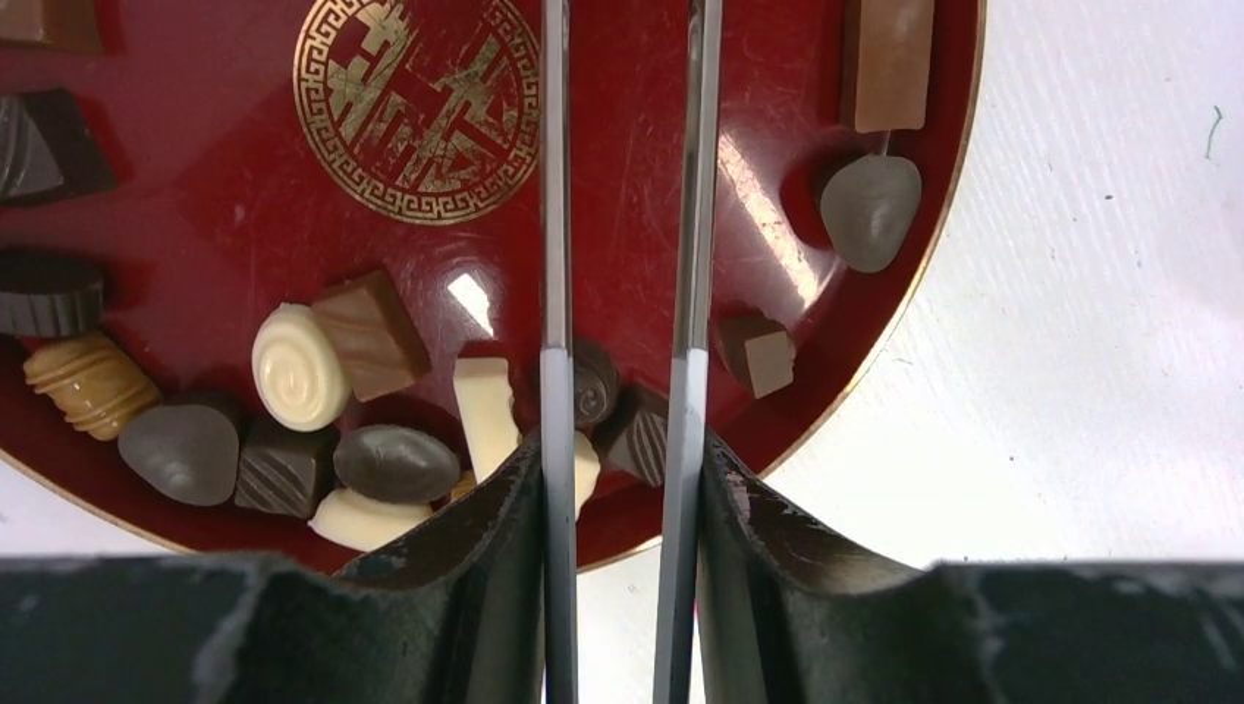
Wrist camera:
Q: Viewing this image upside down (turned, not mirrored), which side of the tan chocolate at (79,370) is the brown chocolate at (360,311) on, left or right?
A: left
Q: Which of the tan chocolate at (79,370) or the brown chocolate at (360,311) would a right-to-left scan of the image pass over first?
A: the brown chocolate
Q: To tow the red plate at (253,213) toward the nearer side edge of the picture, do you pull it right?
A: no
